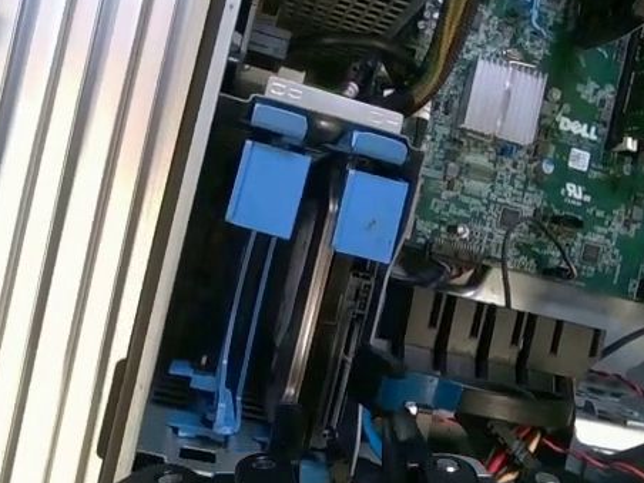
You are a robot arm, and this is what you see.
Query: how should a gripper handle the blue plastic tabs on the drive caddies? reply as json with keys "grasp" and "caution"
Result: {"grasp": "close gently on the sides of one blue tab", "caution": "don't force it, and keep clear of the nearby cables and circuit board"}
Query: What is the distance between the camera and the point at (368, 215)? Give it in cm. Number only.
Result: 17.8
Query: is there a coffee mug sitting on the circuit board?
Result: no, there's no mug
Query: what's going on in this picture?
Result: it's a look inside an open dell computer, with blue plastic drive caddies next to a green circuit board, some cables, and a ridged metallic panel on the left.
